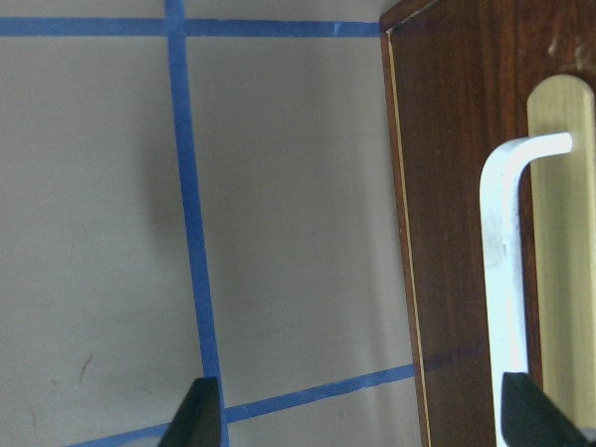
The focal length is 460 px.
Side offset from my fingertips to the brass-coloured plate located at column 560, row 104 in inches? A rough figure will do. 3 in right
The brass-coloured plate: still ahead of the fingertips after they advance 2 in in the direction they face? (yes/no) no
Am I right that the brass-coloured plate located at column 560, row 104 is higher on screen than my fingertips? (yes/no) yes
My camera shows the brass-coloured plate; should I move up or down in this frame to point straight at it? up
